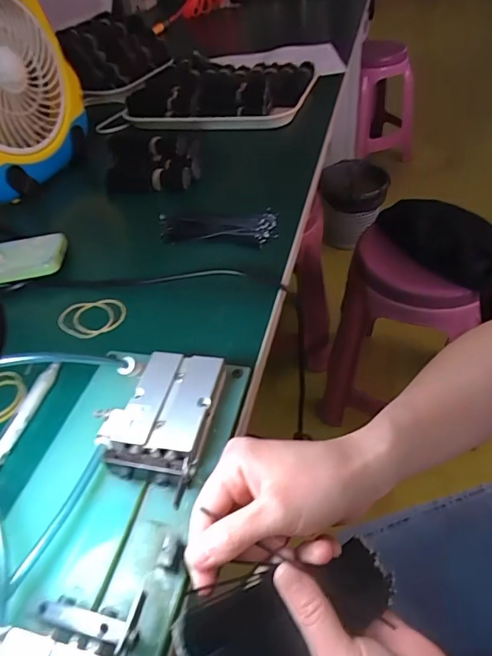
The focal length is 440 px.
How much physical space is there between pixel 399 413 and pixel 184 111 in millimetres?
592

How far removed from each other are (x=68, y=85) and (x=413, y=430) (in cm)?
65.2

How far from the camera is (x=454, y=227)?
0.827 m

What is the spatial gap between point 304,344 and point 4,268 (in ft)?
3.044

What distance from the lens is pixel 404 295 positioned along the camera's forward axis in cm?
81.7

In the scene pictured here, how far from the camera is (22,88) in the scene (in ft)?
1.774

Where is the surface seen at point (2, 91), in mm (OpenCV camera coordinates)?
(-288, -281, 526)

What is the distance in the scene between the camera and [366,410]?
3.351ft

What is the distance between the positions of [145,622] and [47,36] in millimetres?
669

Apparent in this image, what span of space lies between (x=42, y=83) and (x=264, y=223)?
0.370 metres

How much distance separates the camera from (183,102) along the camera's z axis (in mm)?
687

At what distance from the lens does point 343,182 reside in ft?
5.380

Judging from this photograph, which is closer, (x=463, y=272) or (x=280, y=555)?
(x=280, y=555)

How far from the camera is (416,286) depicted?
2.632 feet

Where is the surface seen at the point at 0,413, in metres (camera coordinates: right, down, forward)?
(-0.188, 0.066, 0.340)

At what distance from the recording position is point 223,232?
472 millimetres

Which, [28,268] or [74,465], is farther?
[28,268]

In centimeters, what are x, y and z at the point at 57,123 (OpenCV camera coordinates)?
(-26.1, -28.5, 61.5)

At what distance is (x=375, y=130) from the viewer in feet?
6.667

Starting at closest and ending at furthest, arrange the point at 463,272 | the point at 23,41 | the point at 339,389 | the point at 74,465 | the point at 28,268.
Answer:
the point at 74,465, the point at 28,268, the point at 23,41, the point at 463,272, the point at 339,389

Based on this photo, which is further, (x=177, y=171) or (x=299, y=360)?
(x=299, y=360)

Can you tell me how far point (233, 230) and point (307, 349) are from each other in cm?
83.7

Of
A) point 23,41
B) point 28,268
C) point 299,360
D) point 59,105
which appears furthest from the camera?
point 299,360
